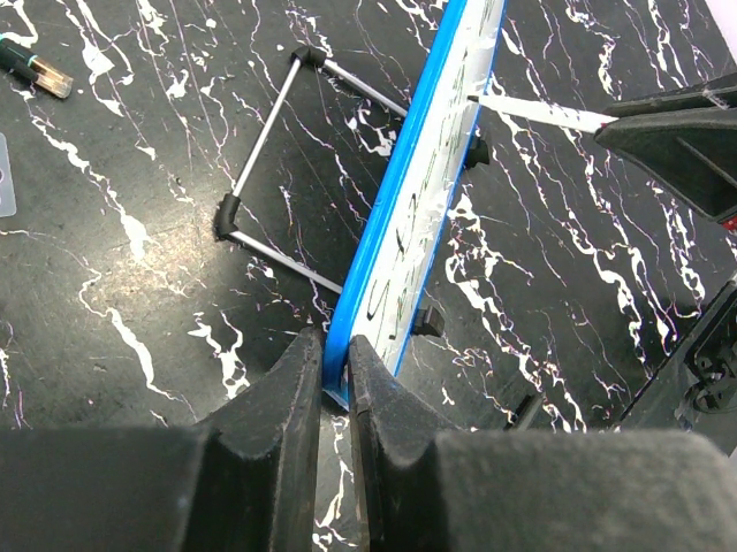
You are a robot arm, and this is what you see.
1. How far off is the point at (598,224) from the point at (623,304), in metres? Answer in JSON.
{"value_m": 0.079}
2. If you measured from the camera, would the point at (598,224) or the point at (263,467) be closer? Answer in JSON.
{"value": "point at (263,467)"}
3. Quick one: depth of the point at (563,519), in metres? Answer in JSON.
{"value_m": 0.031}
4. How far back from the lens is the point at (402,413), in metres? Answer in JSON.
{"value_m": 0.085}
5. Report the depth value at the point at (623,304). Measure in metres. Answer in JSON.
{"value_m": 0.483}
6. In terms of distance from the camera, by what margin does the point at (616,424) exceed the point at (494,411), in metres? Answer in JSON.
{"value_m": 0.062}
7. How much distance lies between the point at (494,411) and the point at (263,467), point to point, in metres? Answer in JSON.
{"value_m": 0.378}
